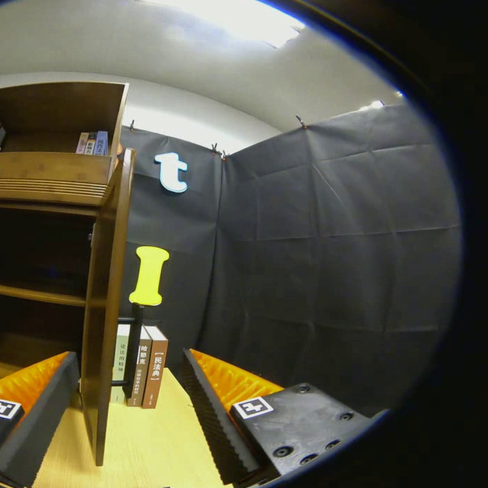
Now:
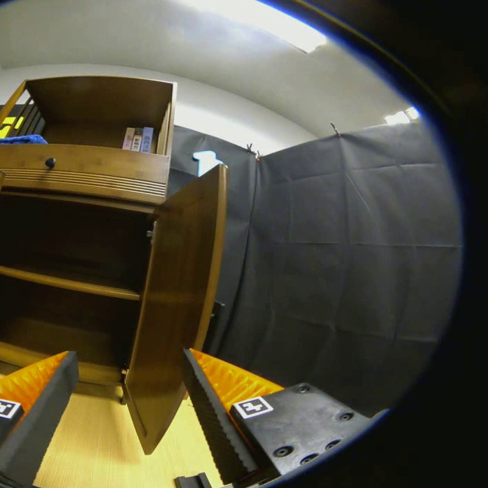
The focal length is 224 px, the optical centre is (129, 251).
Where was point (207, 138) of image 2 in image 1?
[170, 140]
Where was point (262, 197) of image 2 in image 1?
[228, 196]
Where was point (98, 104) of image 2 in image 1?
[54, 111]
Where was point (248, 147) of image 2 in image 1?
[213, 147]
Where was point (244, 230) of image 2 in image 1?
[211, 231]
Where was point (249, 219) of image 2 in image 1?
[216, 219]
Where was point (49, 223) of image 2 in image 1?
[7, 233]
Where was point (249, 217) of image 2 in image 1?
[216, 217]
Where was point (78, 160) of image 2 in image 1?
[22, 166]
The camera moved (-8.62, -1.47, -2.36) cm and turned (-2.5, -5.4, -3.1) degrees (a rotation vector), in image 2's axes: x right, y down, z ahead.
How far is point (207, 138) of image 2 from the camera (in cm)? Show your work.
Match in image 1: (170, 140)
Lens distortion: too large to triangulate
Depth by eye ≈ 125.3 cm
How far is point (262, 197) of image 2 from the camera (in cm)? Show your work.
Match in image 1: (228, 196)
Lens distortion: too large to triangulate
Depth by eye ≈ 114.4 cm
